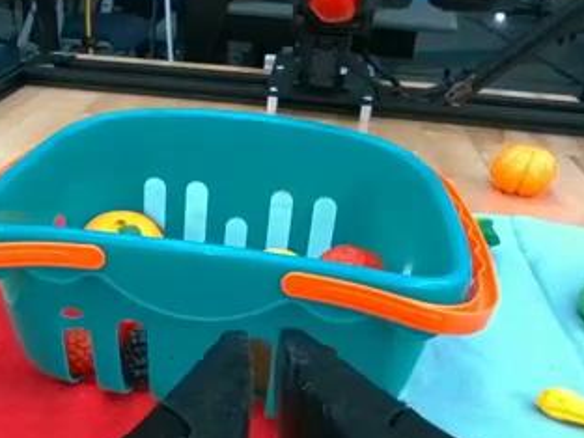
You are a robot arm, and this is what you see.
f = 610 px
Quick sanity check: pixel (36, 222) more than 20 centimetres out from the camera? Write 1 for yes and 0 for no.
1

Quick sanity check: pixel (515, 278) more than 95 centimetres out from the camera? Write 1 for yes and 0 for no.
0

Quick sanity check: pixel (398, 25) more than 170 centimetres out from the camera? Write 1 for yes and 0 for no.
0

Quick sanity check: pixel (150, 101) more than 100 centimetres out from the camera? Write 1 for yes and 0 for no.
0

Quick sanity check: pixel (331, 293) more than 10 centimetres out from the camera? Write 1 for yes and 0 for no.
1

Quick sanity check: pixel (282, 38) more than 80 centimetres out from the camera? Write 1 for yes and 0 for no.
1

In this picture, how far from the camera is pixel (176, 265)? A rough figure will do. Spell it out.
Twenty-two centimetres

